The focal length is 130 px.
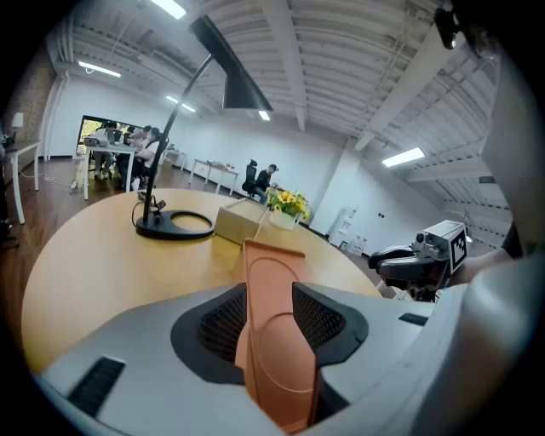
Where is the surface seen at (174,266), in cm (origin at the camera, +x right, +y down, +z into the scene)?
(-16.4, 8.1, 17.3)

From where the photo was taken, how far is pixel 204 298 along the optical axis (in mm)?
73

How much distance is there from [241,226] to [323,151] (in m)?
4.176

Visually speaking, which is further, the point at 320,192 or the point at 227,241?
the point at 320,192

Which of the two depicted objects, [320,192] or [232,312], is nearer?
[232,312]

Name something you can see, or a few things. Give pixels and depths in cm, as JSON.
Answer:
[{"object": "box", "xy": [239, 223], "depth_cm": 30.4}]

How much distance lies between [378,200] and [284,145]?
3489mm

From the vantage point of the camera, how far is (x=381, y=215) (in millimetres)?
3475

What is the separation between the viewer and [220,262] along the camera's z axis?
23.5cm

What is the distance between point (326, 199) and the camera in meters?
3.694

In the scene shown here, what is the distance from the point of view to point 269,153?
3912 mm

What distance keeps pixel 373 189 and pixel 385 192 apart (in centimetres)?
46.9

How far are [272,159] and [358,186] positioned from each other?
9.279 ft

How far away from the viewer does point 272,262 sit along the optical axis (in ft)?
0.653

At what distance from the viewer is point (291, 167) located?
12.661ft

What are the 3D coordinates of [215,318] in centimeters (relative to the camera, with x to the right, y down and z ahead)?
(-3.5, 6.2, 6.2)

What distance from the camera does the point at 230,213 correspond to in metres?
0.298

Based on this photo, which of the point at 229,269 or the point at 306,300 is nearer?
the point at 306,300
